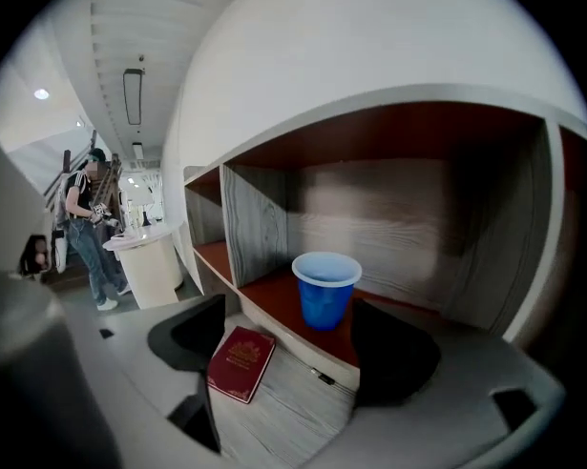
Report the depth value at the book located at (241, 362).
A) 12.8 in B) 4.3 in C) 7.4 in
A)
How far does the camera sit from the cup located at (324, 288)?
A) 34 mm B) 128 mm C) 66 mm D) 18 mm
B)
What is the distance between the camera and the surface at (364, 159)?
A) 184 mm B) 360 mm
A)
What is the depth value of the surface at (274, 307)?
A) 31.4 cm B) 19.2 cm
B)
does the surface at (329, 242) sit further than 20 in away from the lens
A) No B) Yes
A)
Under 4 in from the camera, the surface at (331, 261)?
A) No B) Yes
A)
